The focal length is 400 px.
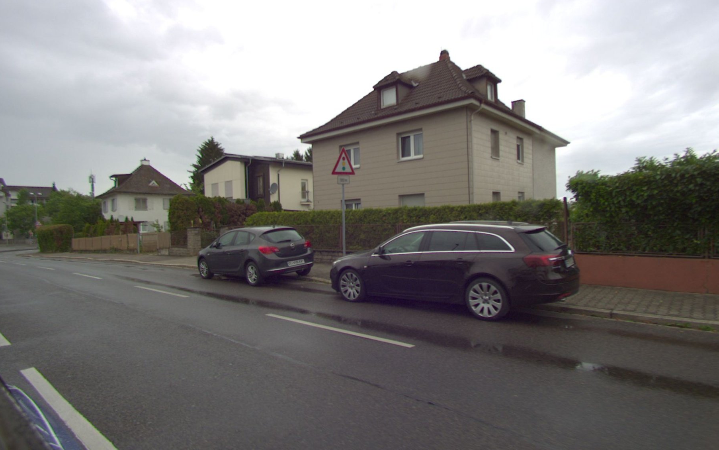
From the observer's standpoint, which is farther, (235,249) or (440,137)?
(440,137)

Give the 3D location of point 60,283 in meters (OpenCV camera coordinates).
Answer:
(-9.05, 1.74, 12.06)

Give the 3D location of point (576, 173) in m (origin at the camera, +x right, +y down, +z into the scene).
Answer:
(4.66, -1.08, 8.54)

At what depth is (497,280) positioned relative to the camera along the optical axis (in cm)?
600

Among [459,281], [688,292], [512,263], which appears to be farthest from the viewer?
[688,292]

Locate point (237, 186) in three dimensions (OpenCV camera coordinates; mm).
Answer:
(-10639, -3291, 34730)

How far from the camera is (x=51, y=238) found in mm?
38456

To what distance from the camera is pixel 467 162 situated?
16453 mm

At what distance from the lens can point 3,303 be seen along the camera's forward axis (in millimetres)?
8515

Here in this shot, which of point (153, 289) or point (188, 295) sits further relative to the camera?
point (188, 295)

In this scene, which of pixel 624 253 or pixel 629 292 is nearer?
pixel 629 292

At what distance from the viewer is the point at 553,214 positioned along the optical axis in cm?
952

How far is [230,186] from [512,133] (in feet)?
81.1

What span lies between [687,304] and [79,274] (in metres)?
17.7

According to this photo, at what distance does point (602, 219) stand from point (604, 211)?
215 mm

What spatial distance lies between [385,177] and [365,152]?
1.94 meters

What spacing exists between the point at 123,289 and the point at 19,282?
16.6 ft

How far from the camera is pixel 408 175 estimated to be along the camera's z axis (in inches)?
725

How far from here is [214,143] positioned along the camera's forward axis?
256ft

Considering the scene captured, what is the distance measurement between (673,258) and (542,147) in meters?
18.7

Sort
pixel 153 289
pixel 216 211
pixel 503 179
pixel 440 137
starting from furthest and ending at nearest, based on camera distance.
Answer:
pixel 216 211, pixel 503 179, pixel 440 137, pixel 153 289

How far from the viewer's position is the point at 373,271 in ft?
24.3

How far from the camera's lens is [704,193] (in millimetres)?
6960
